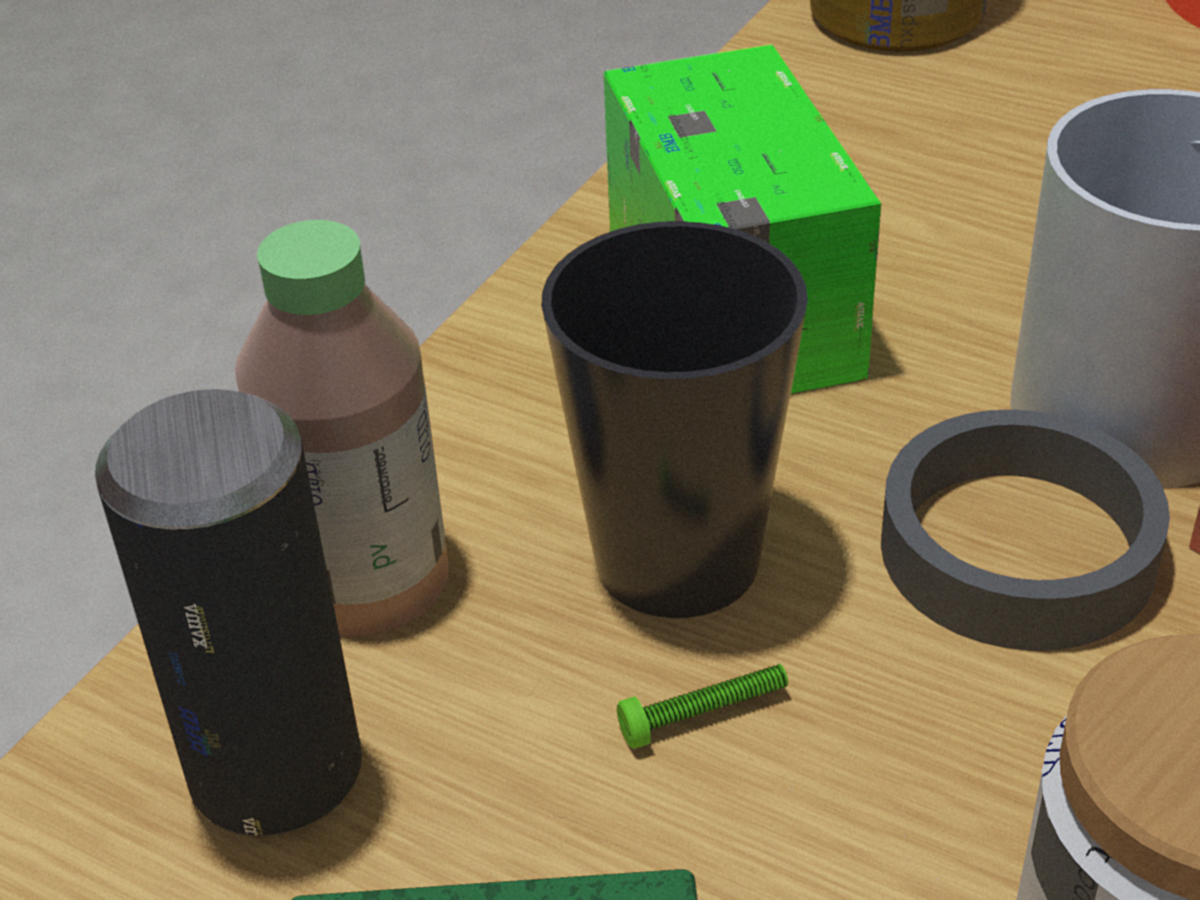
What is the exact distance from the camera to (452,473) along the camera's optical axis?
64.7 cm

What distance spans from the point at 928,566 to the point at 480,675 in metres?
0.148

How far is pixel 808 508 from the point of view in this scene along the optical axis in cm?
62.6

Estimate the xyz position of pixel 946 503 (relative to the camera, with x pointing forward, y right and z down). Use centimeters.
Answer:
(62.6, 12.2, 1.9)

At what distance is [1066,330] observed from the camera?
60.5 centimetres

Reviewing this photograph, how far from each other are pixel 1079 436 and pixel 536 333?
0.217 meters

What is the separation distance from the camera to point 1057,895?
421 mm

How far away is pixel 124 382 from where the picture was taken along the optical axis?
6.131 feet

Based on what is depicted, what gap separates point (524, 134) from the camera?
2.215m

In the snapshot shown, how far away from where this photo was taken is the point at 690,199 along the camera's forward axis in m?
0.631

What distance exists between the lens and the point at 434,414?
67.3 cm

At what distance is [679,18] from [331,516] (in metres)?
1.983

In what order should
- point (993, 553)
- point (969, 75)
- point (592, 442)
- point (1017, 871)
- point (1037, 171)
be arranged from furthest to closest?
point (969, 75) → point (1037, 171) → point (993, 553) → point (592, 442) → point (1017, 871)

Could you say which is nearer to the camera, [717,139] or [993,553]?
[993,553]

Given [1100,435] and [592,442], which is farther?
[1100,435]

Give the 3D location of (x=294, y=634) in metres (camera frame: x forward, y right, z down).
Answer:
(0.479, -0.082, 0.050)

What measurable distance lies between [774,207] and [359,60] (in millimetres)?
1842
